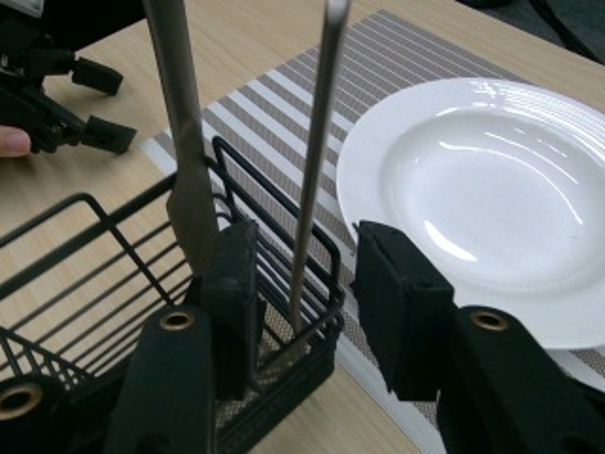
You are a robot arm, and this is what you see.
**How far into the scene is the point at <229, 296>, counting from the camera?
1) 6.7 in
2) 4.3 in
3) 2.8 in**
3

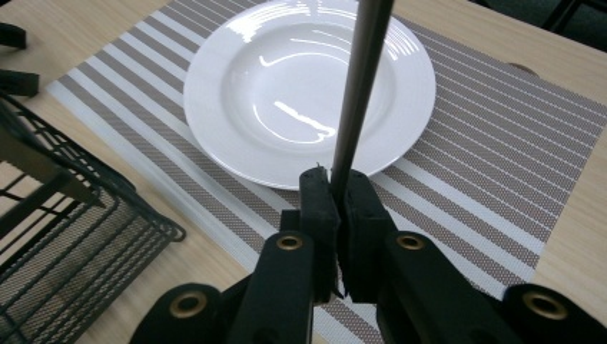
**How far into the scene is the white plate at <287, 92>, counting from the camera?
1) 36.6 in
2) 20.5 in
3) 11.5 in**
3

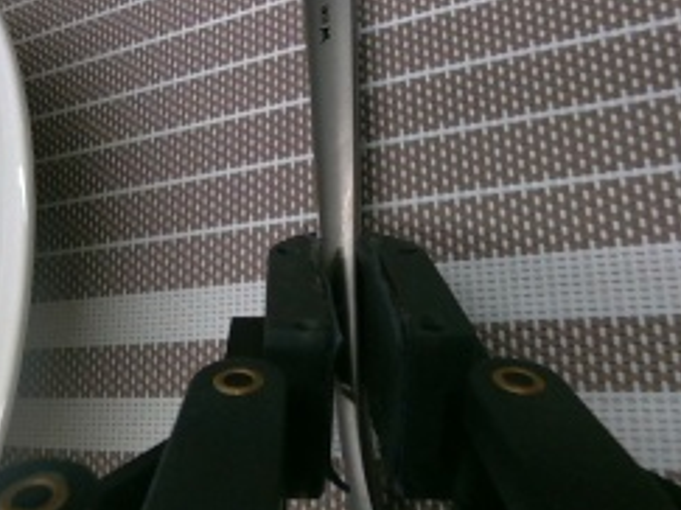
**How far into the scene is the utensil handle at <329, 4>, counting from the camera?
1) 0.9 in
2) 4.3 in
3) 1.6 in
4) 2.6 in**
2

